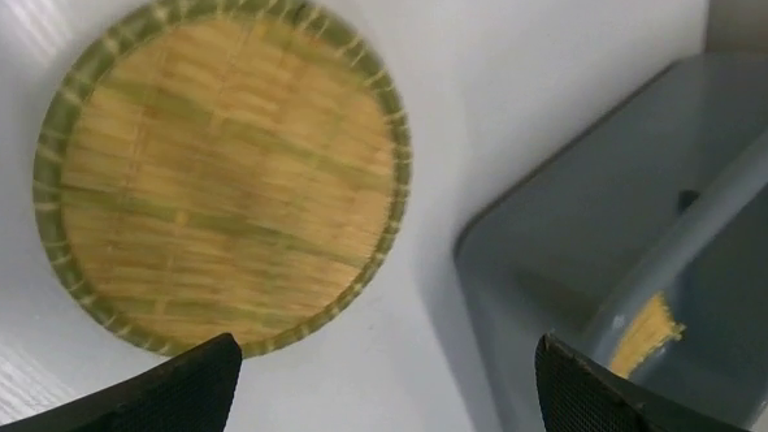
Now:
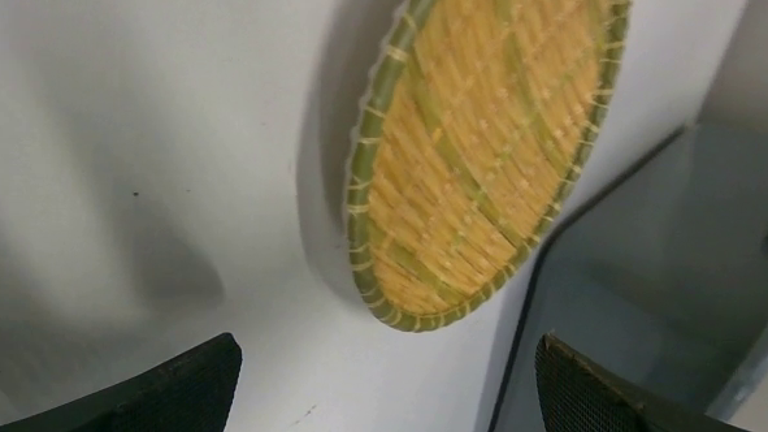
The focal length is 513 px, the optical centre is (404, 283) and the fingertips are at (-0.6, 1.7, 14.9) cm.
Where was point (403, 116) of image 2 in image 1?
[113, 225]
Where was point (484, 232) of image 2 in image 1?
[307, 264]
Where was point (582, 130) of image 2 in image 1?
[392, 152]
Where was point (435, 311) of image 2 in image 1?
[262, 339]
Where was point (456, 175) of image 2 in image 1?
[237, 232]
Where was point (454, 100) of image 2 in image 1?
[184, 188]
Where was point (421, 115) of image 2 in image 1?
[142, 214]
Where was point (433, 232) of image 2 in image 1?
[231, 281]
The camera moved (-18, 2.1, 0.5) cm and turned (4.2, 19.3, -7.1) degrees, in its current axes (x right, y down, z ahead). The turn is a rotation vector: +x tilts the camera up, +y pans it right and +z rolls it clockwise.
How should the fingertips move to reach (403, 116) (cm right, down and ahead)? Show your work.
Same point in image 1: (113, 225)
Lens distortion: small
Without the rotation = (113, 225) rotated by (-4.2, -19.3, 7.1) degrees = (-166, 192)
Shift in x = -166 - 403 = -569 px
Pixels from centre = -166 - 404 = -570 px
Depth = (focal length · move right - pixels from centre · move ahead) / shift = (513 · (-18) - (-570) · 0.5) / (-569) = (-9234 - (-285)) / (-569) = -8949 / (-569) = 15.7 cm
Right of the camera = (x - centre x) · depth / focal length = (403 - 404) · 15.7 / 513 = 0.0 cm
Down from the camera = (y - centre y) · depth / focal length = (116 - 283) · 15.7 / 513 = -5.1 cm
Offset = (right, down, depth) - fingertips = (0.0, -5.1, 15.7) - (-0.6, 1.7, 14.9) = (0.6, -6.8, 0.8) cm
Is that point where the fingertips would close? no
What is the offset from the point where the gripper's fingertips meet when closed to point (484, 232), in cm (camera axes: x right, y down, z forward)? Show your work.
Same point in image 1: (307, 264)
Lens distortion: small
Without the rotation = (307, 264) rotated by (-4.2, -19.3, 7.1) degrees = (110, 277)
Shift in x = 110 - 484 = -374 px
Pixels from centre = 110 - 404 = -294 px
Depth = (focal length · move right - pixels from centre · move ahead) / shift = (513 · (-18) - (-294) · 0.5) / (-374) = (-9234 - (-147)) / (-374) = -9087 / (-374) = 24.3 cm
Right of the camera = (x - centre x) · depth / focal length = (484 - 404) · 24.3 / 513 = 3.8 cm
Down from the camera = (y - centre y) · depth / focal length = (232 - 283) · 24.3 / 513 = -2.4 cm
Offset = (right, down, depth) - fingertips = (3.8, -2.4, 24.3) - (-0.6, 1.7, 14.9) = (4.4, -4.1, 9.4) cm
Is that point where the fingertips would close? no
